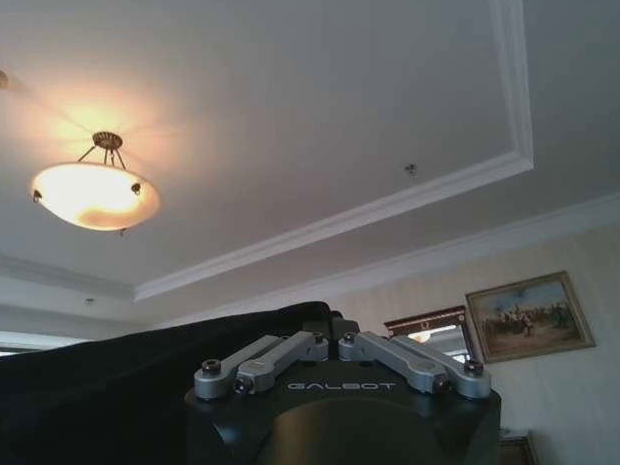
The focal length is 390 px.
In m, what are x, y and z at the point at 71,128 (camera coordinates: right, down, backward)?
(-1.214, -0.532, -1.978)

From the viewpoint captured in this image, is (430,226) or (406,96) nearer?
(406,96)

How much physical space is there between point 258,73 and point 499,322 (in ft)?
9.12

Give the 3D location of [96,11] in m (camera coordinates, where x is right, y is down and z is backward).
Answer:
(-0.805, -0.835, -1.469)

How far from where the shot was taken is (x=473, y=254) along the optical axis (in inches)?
139.48

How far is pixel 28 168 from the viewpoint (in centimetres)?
221.7

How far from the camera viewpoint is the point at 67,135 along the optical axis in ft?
6.62

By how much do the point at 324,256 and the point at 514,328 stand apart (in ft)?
5.58

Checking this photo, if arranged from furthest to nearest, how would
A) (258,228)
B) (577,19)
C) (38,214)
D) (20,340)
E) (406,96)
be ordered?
(20,340), (258,228), (38,214), (406,96), (577,19)

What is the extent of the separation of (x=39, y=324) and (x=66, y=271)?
3.264 ft

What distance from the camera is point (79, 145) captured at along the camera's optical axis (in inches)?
82.50

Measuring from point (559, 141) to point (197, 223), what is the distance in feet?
8.26

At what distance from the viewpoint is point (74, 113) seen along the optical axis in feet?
6.21

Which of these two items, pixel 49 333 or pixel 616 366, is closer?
pixel 616 366

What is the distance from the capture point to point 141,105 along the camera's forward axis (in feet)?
6.23

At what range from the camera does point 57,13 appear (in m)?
1.46

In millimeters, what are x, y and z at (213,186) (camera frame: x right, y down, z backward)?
(-640, -308, -2594)

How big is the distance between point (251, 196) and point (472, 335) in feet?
7.30

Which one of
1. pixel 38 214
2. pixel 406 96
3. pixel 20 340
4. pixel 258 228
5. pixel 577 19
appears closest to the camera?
pixel 577 19

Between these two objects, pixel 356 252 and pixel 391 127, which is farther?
pixel 356 252

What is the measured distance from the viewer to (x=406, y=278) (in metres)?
3.80

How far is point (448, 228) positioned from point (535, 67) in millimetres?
1719

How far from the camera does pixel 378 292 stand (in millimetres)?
3902
